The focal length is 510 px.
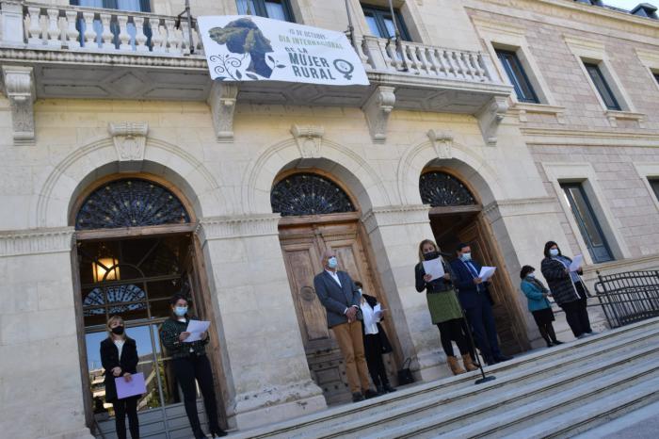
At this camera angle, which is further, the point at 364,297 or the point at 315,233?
the point at 315,233

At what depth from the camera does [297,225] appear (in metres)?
8.86

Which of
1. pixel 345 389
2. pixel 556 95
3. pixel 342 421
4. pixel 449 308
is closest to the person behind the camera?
pixel 342 421

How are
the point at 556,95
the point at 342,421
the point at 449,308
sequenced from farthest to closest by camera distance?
the point at 556,95
the point at 449,308
the point at 342,421

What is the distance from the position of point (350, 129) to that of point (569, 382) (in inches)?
219

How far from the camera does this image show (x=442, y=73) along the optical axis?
10.0 metres

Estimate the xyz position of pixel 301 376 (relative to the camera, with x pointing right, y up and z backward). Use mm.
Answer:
(-393, -2216, -7230)

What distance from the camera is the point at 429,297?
7047mm

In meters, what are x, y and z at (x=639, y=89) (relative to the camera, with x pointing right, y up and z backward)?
(9.06, 3.78, -14.94)

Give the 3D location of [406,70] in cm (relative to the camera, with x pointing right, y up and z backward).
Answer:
(145, 282, -966)

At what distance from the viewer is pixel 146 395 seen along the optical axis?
8133 mm

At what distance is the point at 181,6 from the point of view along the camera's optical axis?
9070mm

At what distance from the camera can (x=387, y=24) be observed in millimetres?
12000

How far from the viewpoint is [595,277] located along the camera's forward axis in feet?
35.6

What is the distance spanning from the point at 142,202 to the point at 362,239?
12.4 feet

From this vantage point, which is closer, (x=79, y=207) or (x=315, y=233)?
(x=79, y=207)

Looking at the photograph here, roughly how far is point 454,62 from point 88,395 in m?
8.68

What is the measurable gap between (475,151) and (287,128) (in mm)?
4078

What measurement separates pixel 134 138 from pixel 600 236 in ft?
33.8

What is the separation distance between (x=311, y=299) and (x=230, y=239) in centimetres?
180

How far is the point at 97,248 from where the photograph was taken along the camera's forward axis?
8312mm

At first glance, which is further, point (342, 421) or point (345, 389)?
point (345, 389)

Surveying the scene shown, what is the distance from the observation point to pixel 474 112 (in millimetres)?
10805
